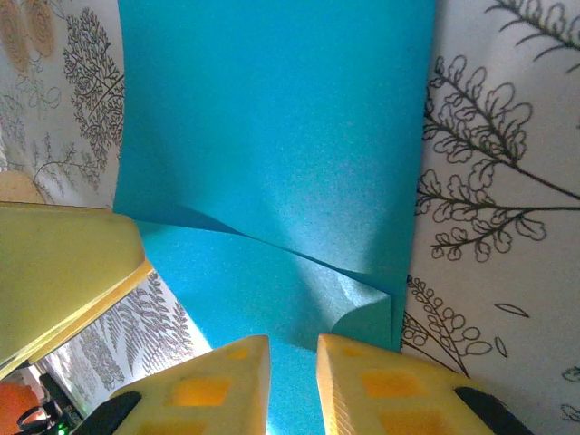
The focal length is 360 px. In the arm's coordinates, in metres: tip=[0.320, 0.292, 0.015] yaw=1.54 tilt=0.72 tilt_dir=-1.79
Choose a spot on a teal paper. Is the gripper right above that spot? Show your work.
Teal paper: pixel (240, 285)
Where the gripper would land: (304, 346)
Offset right in the picture ≈ -0.022 m
Offset up in the picture ≈ 0.011 m
Picture right, in the arm's axes = (cos(yaw), sin(yaw)) = (cos(1.54), sin(1.54)) = (0.031, 1.000)
Picture up, in the arm's axes = (-sin(yaw), cos(yaw)) = (-1.000, 0.031)
Move = offset right × picture right + offset up × picture up = -0.022 × (0.031, 1.000) + 0.011 × (-1.000, 0.031) = (-0.012, -0.022) m
New position = tip + move = (0.320, 0.292) + (-0.012, -0.022) = (0.308, 0.270) m
Length of the move = √((-0.012)² + (-0.022)²) = 0.025 m
Lined up (within 0.02 m)? 0.025 ≥ 0.02, so no
